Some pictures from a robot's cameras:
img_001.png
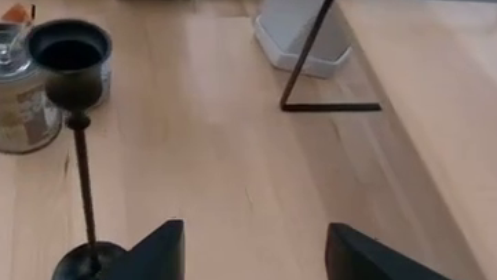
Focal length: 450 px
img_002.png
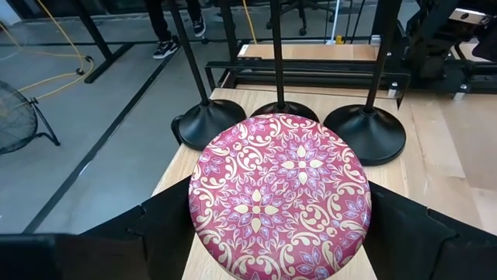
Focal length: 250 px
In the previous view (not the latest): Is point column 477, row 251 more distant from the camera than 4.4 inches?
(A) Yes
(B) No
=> A
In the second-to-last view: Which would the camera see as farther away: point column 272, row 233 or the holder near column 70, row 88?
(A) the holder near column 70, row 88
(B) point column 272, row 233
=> B
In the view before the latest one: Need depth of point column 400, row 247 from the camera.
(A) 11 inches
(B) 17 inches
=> B
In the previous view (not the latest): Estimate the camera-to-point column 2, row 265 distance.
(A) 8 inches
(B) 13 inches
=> B
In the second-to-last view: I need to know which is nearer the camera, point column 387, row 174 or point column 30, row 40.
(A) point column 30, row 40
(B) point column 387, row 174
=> A
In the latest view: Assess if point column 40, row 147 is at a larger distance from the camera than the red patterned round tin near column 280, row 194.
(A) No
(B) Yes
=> B
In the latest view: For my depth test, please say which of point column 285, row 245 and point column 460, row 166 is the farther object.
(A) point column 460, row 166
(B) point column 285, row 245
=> A
